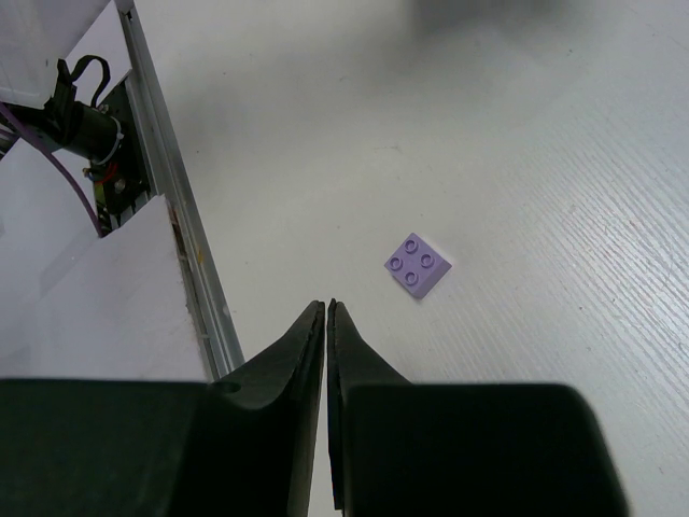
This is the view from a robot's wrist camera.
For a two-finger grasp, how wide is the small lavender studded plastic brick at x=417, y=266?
I'd say 3.5cm.
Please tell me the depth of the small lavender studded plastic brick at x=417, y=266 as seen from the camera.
Looks like 28.7cm.
